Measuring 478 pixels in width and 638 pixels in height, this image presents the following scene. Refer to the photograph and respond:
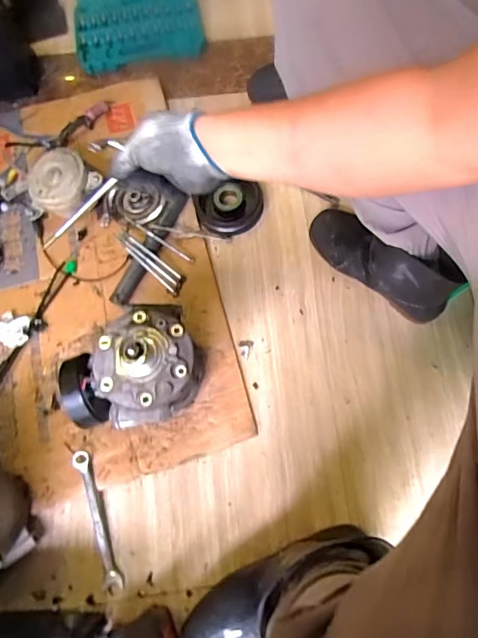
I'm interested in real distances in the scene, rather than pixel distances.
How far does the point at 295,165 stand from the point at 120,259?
1.461ft

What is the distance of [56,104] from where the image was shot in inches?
34.73

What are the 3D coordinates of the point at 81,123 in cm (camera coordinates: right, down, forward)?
(-28.3, -36.4, 85.5)

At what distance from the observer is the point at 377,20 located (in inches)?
14.77

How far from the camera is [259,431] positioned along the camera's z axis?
27.11 inches

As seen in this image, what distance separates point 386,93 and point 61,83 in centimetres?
78.1

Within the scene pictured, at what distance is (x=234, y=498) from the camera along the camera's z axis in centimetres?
67.2

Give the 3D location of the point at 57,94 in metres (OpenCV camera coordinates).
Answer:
(-0.350, -0.445, 0.912)

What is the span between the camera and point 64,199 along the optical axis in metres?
0.761

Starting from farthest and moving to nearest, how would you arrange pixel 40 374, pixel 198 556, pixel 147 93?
1. pixel 147 93
2. pixel 40 374
3. pixel 198 556

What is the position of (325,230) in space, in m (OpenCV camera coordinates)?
(0.139, -0.143, 0.712)

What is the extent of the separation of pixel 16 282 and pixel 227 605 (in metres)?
0.553

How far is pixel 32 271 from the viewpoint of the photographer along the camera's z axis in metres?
0.796

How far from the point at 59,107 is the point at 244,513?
2.521ft

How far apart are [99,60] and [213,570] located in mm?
911

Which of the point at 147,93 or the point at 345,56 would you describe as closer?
the point at 345,56

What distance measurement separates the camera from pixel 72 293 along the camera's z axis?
774 mm

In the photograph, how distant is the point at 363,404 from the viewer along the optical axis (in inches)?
27.06

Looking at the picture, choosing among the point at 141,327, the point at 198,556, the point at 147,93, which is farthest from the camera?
the point at 147,93

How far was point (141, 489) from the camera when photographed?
68.9 cm

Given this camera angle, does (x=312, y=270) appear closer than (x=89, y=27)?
Yes

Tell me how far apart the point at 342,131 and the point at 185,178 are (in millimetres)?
179

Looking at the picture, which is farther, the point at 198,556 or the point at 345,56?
the point at 198,556
